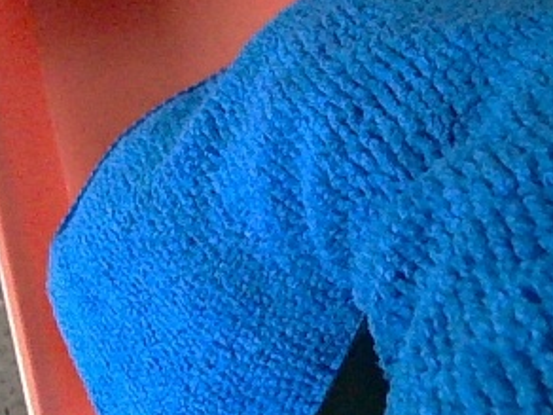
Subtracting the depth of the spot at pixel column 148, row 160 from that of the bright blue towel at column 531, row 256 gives -6 centimeters.
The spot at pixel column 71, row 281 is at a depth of 14 centimeters.
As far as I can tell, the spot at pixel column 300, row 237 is 10 centimeters from the camera.
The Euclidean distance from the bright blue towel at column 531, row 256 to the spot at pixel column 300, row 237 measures 4 centimeters.
